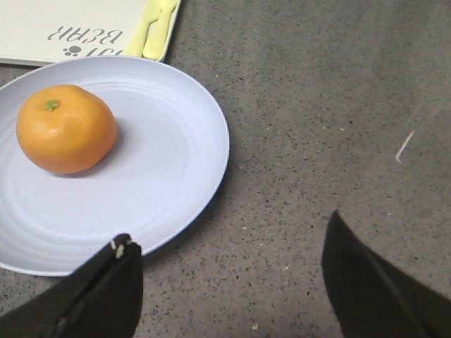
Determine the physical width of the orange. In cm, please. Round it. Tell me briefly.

Close to 7 cm.

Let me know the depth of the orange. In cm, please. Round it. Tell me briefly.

Its depth is about 26 cm.

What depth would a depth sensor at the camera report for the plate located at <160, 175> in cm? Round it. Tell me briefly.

It's about 30 cm away.

